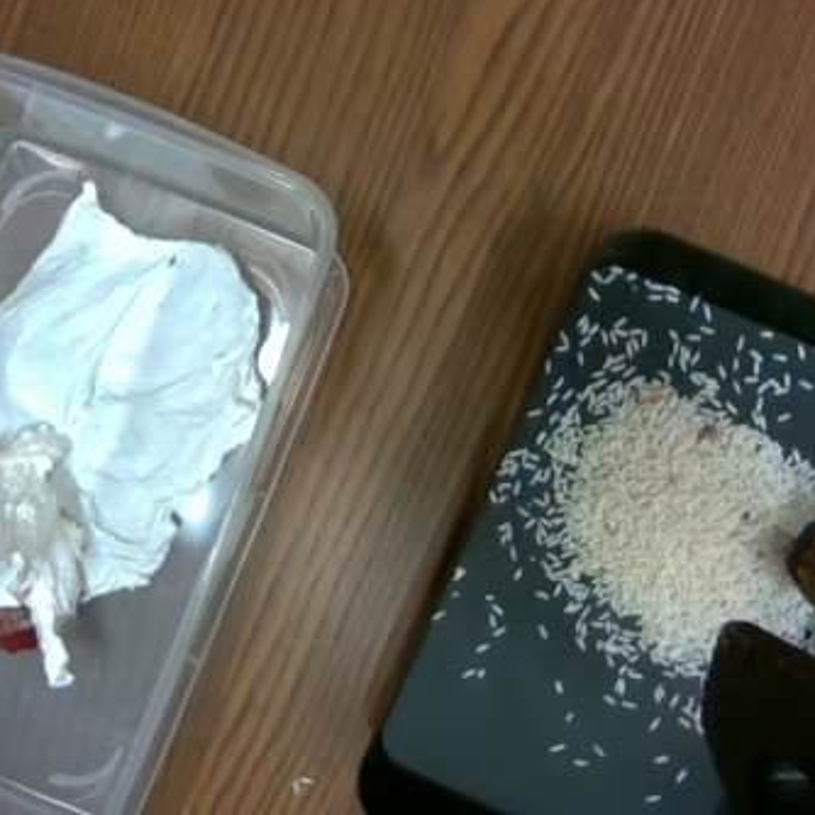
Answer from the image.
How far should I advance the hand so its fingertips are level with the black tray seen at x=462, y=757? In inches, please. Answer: 7.3
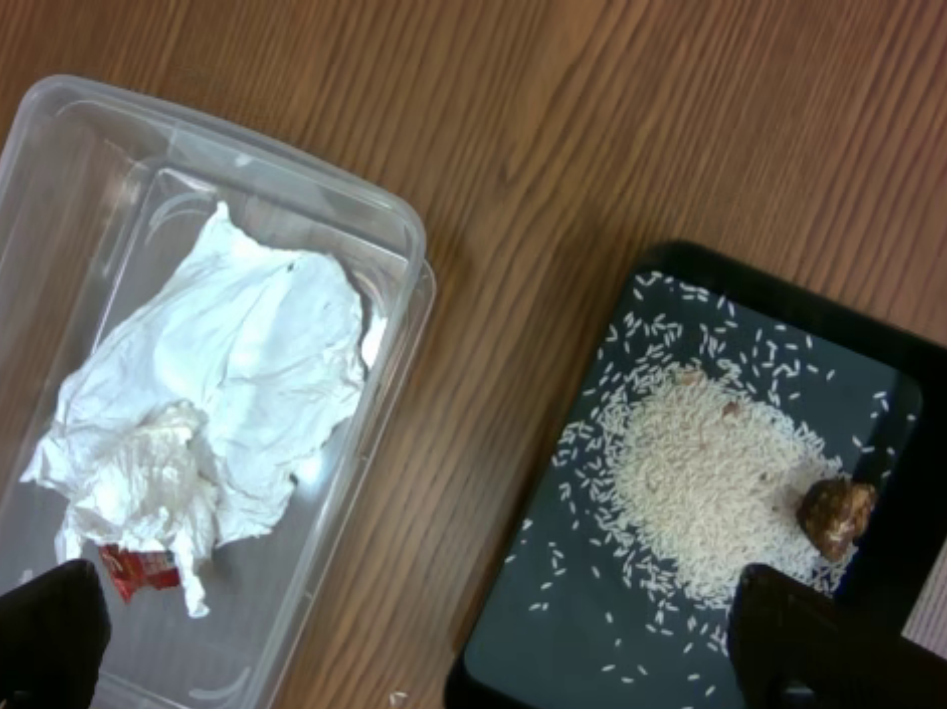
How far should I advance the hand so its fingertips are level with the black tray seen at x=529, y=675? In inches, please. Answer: 7.3
